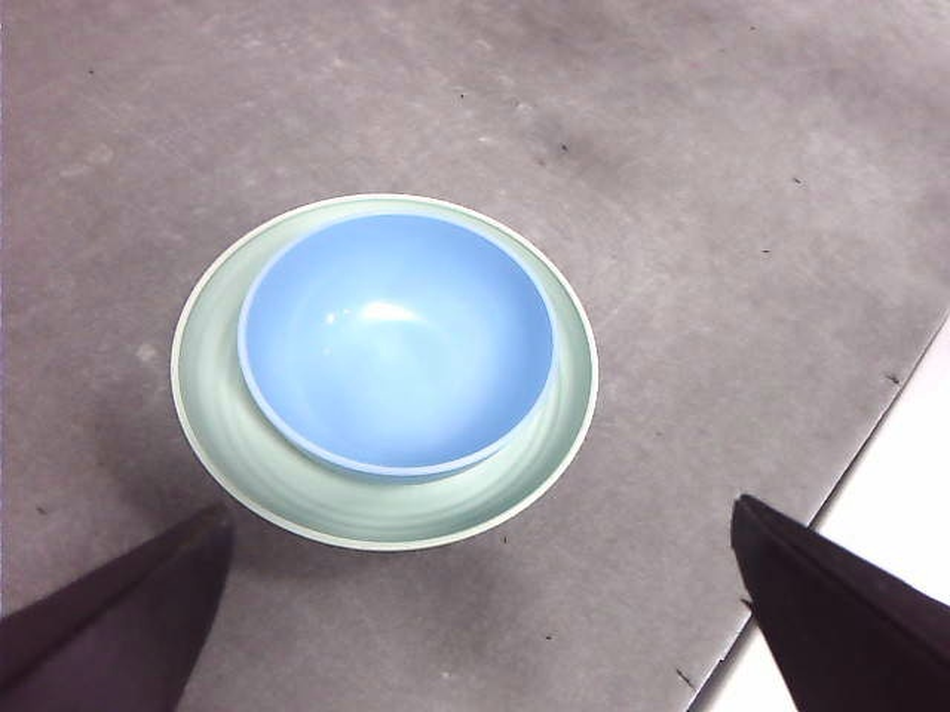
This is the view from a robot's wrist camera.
- the bowl at pixel (397, 338) depth (from camera) (metres): 0.34
- width of the plate at pixel (254, 462) (metres): 0.17
- 3D dist the plate at pixel (254, 462) to the bowl at pixel (397, 338) (metres): 0.11
- the plate at pixel (254, 462) camera distance (metres): 0.26
